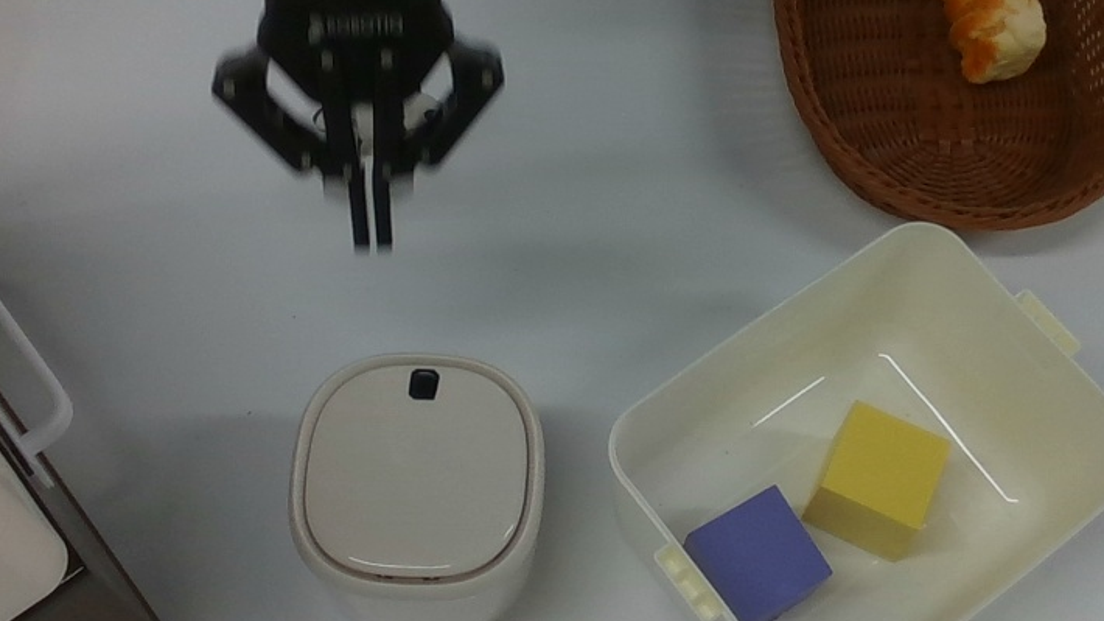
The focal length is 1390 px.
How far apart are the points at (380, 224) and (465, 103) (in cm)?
7.3
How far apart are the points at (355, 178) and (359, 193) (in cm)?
0.7
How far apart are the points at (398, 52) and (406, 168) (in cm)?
6.4
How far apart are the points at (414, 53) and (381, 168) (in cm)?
5.7
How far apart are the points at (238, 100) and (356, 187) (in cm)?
6.6
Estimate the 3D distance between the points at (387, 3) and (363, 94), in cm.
5.7
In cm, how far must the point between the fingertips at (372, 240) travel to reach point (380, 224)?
1.9
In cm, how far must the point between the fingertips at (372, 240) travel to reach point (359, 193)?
3.3
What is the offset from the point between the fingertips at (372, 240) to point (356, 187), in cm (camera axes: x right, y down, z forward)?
-0.3, -2.3, -2.8
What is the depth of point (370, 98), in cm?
60.8
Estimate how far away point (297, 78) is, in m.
0.600
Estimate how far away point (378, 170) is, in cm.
62.7
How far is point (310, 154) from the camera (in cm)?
61.9
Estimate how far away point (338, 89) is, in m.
0.598
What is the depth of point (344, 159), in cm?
62.2
